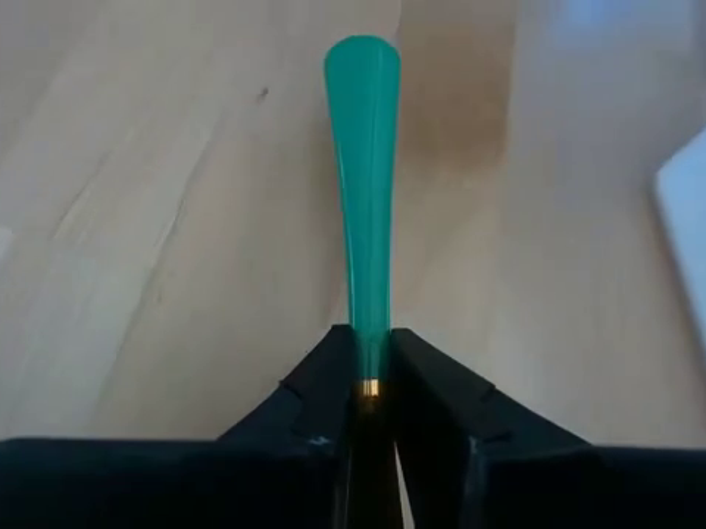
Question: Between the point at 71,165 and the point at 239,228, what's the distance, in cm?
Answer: I get 4.6 cm.

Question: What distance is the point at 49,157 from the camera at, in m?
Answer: It's 0.116 m away.

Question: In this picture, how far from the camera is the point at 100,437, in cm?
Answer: Its depth is about 9.7 cm.

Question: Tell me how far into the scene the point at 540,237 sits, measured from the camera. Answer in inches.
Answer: 6.2 in or so.

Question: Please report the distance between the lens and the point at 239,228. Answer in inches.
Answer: 4.9 in from the camera.

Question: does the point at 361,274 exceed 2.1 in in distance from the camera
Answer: Yes.

